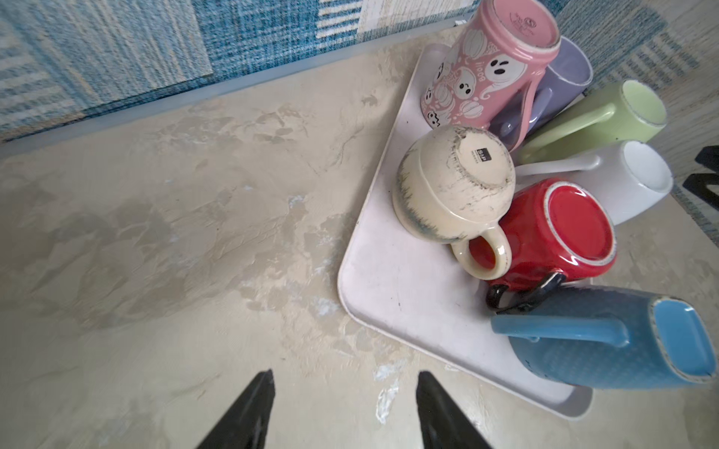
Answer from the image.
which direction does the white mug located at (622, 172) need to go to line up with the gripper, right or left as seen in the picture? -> Left
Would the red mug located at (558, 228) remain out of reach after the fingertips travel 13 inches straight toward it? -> No
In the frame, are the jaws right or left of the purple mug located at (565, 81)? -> Left
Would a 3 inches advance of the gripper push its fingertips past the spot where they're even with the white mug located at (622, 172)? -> No
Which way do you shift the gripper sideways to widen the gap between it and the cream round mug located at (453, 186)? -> Left
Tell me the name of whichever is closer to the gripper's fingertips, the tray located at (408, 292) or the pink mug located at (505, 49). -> The tray
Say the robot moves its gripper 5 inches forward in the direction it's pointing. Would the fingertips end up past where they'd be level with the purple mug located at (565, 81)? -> No
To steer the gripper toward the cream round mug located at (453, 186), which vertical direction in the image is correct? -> Up
